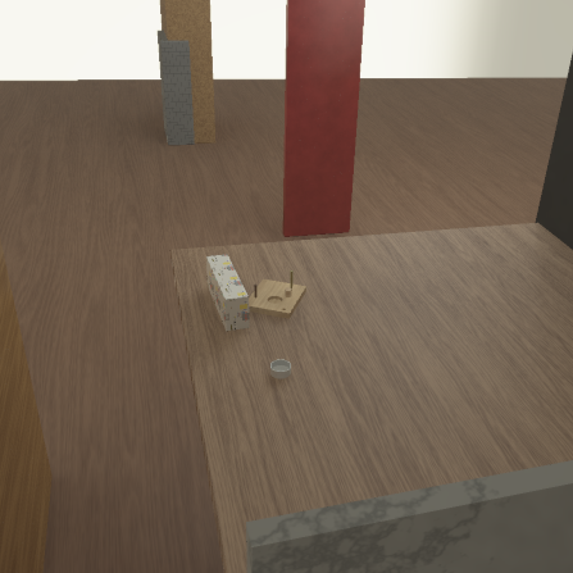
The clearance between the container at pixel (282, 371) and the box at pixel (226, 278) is 12.8 cm.
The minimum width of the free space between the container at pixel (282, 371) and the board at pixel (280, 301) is 15.0 cm.
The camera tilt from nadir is 60 deg.
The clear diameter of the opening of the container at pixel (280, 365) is 3.2 cm.
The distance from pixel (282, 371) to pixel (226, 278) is 23.2 cm.
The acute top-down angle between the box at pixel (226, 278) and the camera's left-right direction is 73 deg.
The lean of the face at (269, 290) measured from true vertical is 88 deg.
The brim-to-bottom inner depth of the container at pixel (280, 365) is 1.1 cm.
